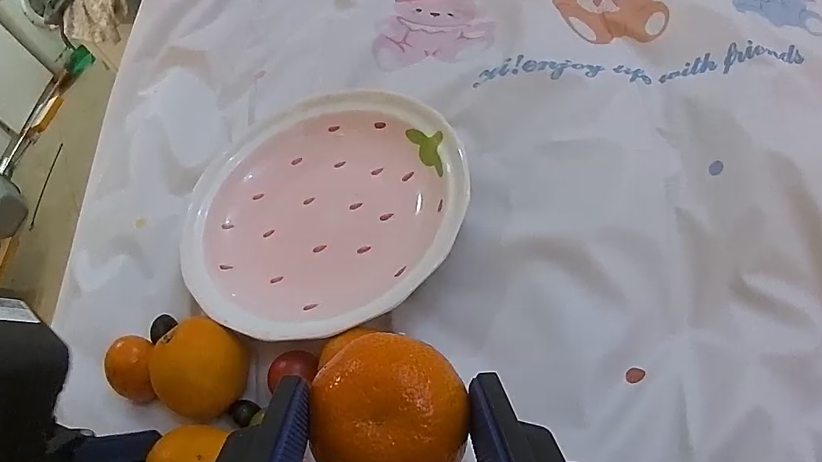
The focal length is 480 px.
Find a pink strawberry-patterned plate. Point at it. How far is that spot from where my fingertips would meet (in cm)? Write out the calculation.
Where the fingertips would meet: pixel (393, 398), depth ≈ 12.9 cm
Pink strawberry-patterned plate: pixel (340, 202), depth ≈ 33.3 cm
Ahead = object depth - fingertip depth = 33.3 - 12.9 = 20.4 cm
Right of the fingertips ≈ -3.5 cm
Down from the fingertips ≈ -8.1 cm
Straight-line distance = √(ahead² + right² + down²) = √(20.4² + (-3.5)² + (-8.1)²) = 22.2 cm
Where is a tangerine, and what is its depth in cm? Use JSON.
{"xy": [389, 406], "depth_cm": 10.7}
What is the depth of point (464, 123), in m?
0.324
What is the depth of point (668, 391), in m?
0.197
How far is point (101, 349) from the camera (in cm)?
31.0
